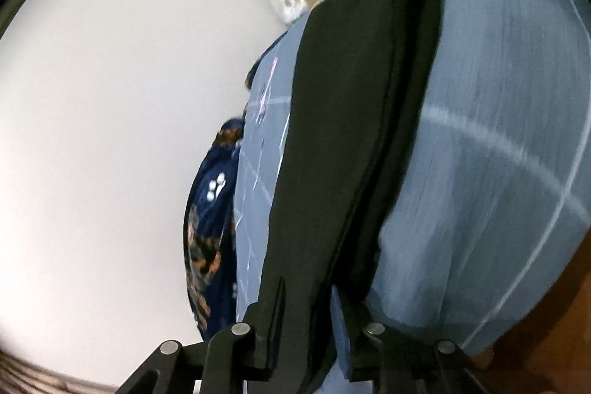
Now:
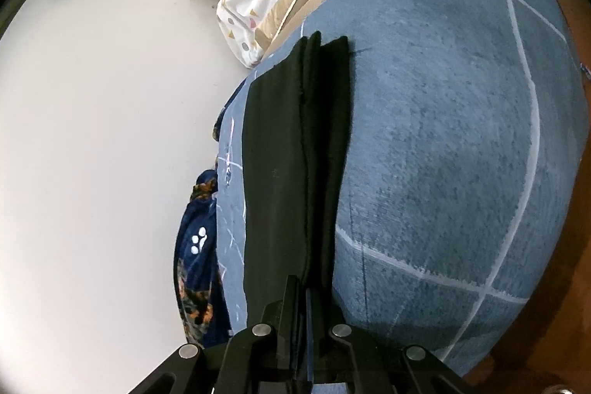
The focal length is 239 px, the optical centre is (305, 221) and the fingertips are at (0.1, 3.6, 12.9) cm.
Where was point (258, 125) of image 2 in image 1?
[317, 50]
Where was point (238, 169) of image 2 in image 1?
[278, 104]
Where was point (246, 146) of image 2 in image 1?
[299, 73]
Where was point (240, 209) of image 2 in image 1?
[276, 142]
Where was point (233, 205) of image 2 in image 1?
[265, 143]
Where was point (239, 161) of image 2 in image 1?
[285, 91]
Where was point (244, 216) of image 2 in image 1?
[280, 149]
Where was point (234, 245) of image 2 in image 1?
[259, 185]
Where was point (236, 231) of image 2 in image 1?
[265, 170]
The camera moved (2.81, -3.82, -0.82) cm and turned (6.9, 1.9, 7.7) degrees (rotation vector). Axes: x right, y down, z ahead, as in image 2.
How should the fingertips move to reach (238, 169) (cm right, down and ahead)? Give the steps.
Match in image 1: (278, 104)
Lens distortion: too large to triangulate
Depth ≈ 30.4 cm
Right of the camera ≈ -9.0 cm
Down from the camera ≈ -6.9 cm
From the fingertips = (right, down, depth) - fingertips = (-9.0, -6.9, 30.4) - (0.1, 3.6, 12.9) = (-9.1, -10.5, 17.5) cm
Would closing now pinch that exact spot? no
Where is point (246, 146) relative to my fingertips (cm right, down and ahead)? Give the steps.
Match in image 1: (299, 73)
Lens distortion: too large to triangulate
Depth ≈ 18.0 cm
Right of the camera ≈ -4.7 cm
Down from the camera ≈ -5.9 cm
From the fingertips = (right, down, depth) - fingertips = (-4.7, -5.9, 18.0) - (0.1, 3.6, 12.9) = (-4.8, -9.5, 5.1) cm
Would closing now pinch that exact spot? no
